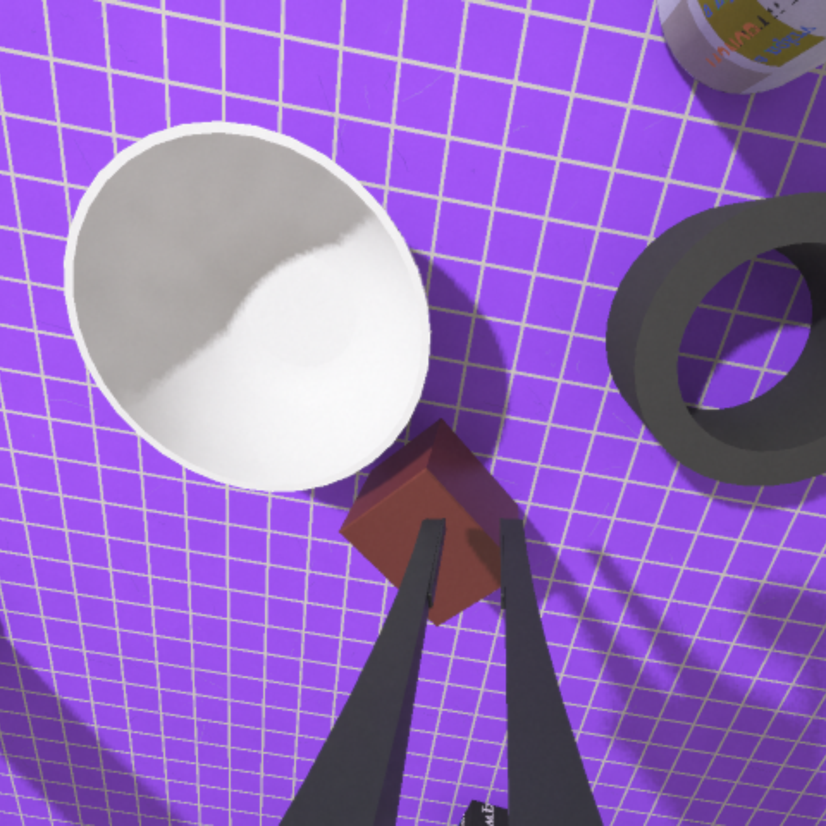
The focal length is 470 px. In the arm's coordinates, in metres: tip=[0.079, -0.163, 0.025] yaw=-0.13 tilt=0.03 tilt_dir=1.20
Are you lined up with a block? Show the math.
Block: at (434, 491)
Where the gripper would land: (479, 436)
Gap right in the image: about -0.015 m
Gap up in the image: about 0.001 m
Image right, in the arm's axes = (cos(yaw), sin(yaw)) = (cos(-0.13), sin(-0.13)) = (0.992, -0.130)
Image up, in the arm's axes = (-sin(yaw), cos(yaw)) = (0.130, 0.992)
Move = gap right * image right + gap up * image up = -0.015 * (0.992, -0.130) + 0.001 * (0.130, 0.992) = (-0.015, 0.003) m
Target = tip + move = (0.079, -0.163) + (-0.015, 0.003) = (0.064, -0.160) m
Distance to move = sqrt((-0.015)^2 + 0.003^2) = 0.015 m
Lined up (within 0.02 m)? 0.015 < 0.02, so yes
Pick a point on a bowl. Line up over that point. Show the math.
Bowl: at (246, 307)
Where the gripper would land: (479, 436)
Gap right in the image: about -0.104 m
Gap up in the image: about 0.067 m
Image right, in the arm's axes = (cos(yaw), sin(yaw)) = (cos(-0.13), sin(-0.13)) = (0.992, -0.130)
Image up, in the arm's axes = (-sin(yaw), cos(yaw)) = (0.130, 0.992)
Move = gap right * image right + gap up * image up = -0.104 * (0.992, -0.130) + 0.067 * (0.130, 0.992) = (-0.094, 0.080) m
Target = tip + move = (0.079, -0.163) + (-0.094, 0.080) = (-0.015, -0.083) m
Distance to move = sqrt((-0.094)^2 + 0.080^2) = 0.123 m
Already lined up (within 0.02 m)? 0.123 >= 0.02, so no
